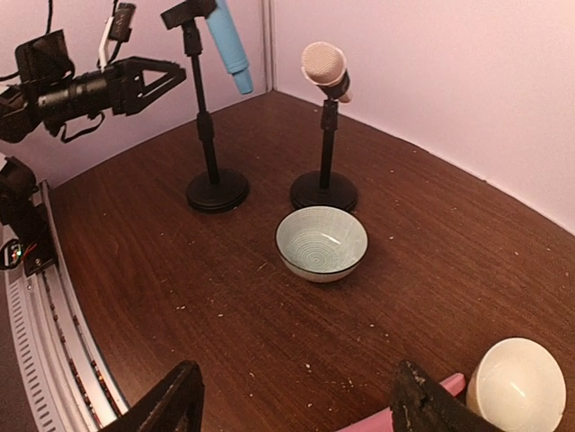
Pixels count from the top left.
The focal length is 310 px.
**Question:** what's the real distance the surface at (396, 212) to the surface at (535, 52)
**Answer:** 41.2cm.

**Question:** How far does the surface at (84, 124) lie from the point of view of this shot?
**Answer:** 57.8cm.

**Question:** quick q: the surface at (192, 200) under 20cm from the cam? Yes or no?
**Answer:** No.

**Question:** I'd like the distance from the camera to the surface at (454, 265).
**Answer:** 39.6cm.

**Question:** How far apart, point to point, are the surface at (454, 265) and the surface at (490, 290)?
**Answer:** 6.7cm.

